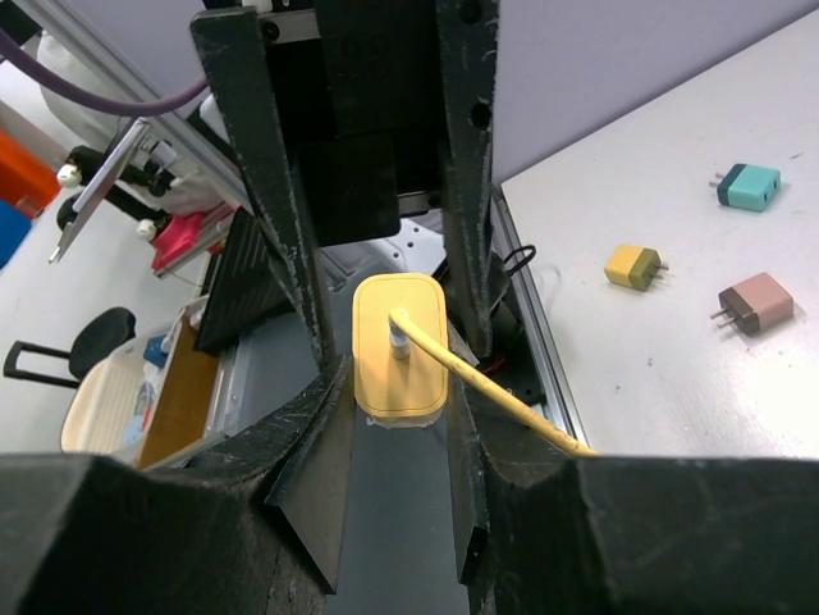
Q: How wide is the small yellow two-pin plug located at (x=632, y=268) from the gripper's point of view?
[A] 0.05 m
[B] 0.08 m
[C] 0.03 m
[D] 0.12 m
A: A
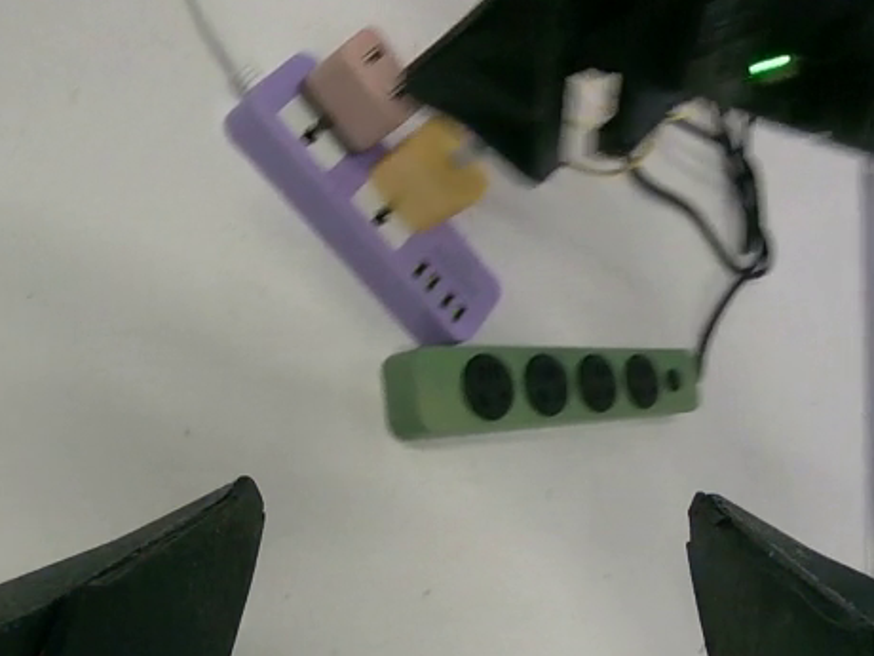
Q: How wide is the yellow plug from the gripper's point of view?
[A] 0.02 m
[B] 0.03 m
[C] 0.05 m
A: C
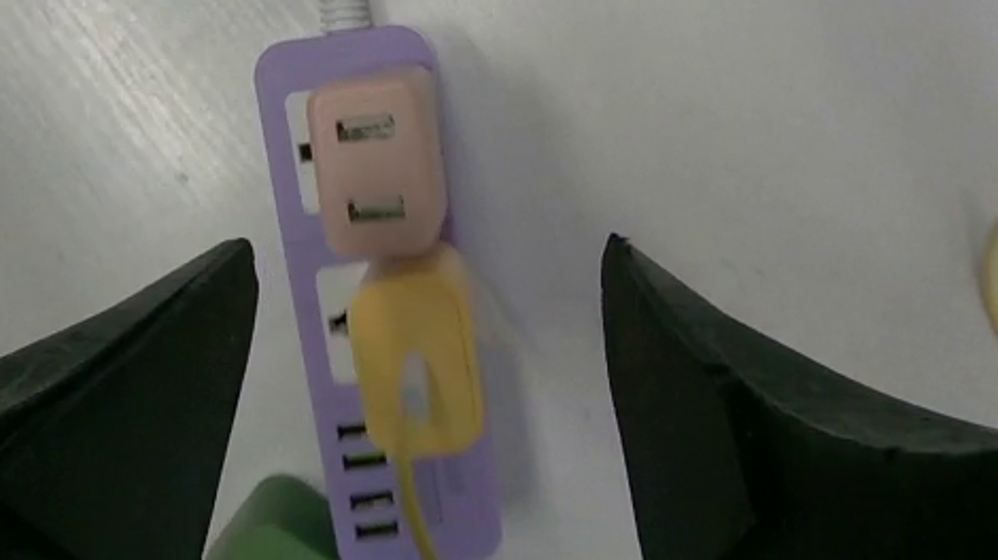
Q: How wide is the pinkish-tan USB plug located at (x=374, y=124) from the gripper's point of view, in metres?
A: 0.03 m
